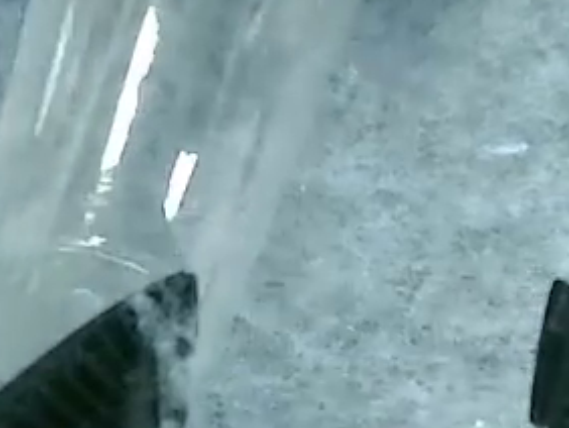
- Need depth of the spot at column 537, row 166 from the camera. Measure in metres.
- 0.154 m
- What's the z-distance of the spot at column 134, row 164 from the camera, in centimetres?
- 15.6 cm
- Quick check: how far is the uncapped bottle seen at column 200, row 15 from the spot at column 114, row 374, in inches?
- 2.5 in
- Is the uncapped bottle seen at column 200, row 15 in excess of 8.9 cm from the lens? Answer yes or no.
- yes
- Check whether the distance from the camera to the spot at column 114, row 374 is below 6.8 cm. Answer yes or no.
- no
